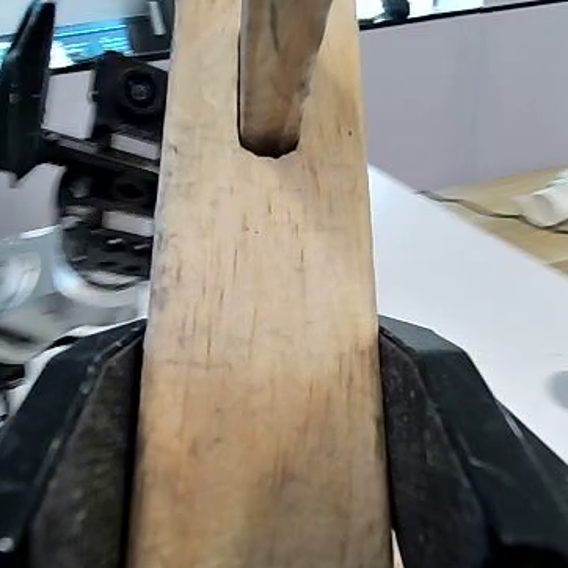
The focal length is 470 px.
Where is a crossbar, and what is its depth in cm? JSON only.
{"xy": [289, 16], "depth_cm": 6.9}
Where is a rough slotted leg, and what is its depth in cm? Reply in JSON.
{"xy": [258, 237], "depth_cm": 8.7}
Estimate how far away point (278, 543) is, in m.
0.072
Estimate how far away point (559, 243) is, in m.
0.691
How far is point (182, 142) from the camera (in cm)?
9.2
